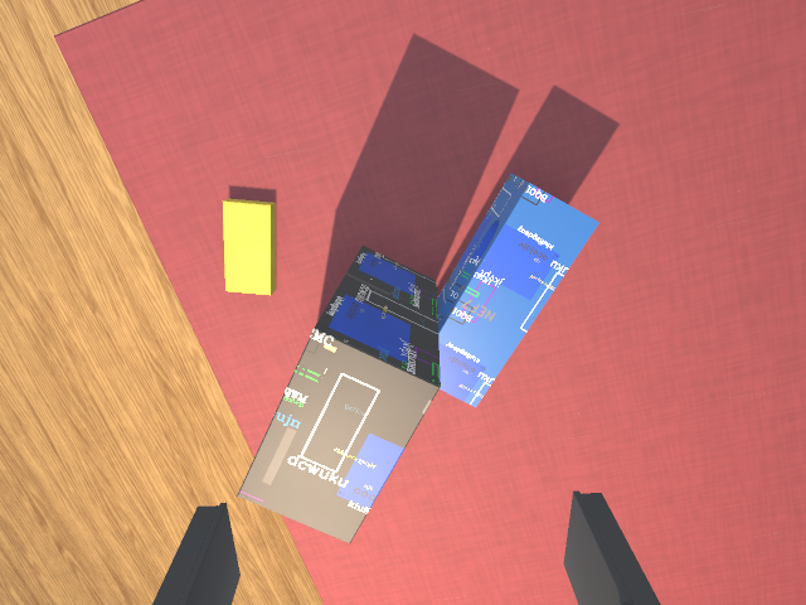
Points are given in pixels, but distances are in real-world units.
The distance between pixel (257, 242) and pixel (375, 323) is 202 mm.
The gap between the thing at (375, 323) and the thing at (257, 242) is 60 mm.
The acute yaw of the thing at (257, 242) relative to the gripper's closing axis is 84 degrees.
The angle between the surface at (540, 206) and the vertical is 90 degrees.
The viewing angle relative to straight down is 19 degrees.
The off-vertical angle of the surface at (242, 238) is 90 degrees.
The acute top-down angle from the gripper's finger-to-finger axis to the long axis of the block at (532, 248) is 61 degrees.
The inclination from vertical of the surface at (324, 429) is 90 degrees.
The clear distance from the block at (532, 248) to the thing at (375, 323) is 7 mm.
